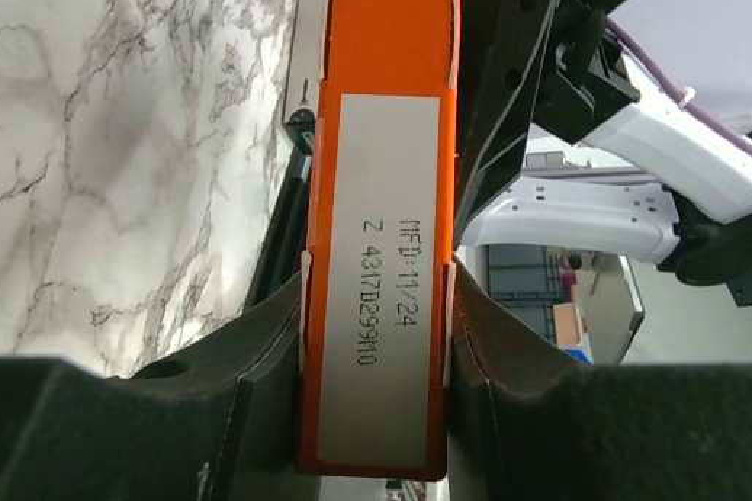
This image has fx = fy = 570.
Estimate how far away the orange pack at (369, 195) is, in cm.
10.2
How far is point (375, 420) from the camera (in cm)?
9.4
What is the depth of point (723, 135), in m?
0.448
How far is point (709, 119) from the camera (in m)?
0.441
